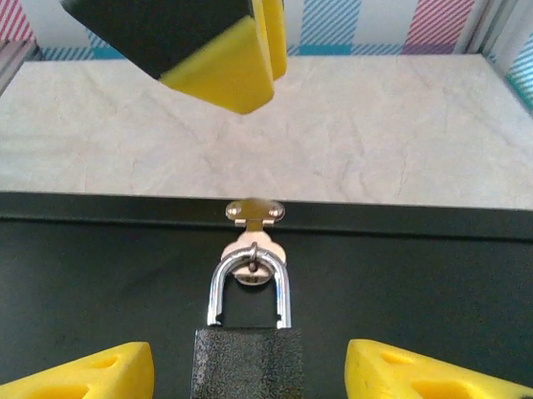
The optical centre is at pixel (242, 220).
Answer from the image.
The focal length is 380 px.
[request] With x right, y down, z forward as the camera axes, give the position of the hasp relative to the gripper's fingertips in centimetres.
[reply] (0.3, -3.8, 5.2)
[request] In centimetres, what are the coordinates of the padlock in a camera-aligned frame (x right, y down, z forward) whose origin is the gripper's fingertip point?
[reply] (0.0, 0.7, 0.7)
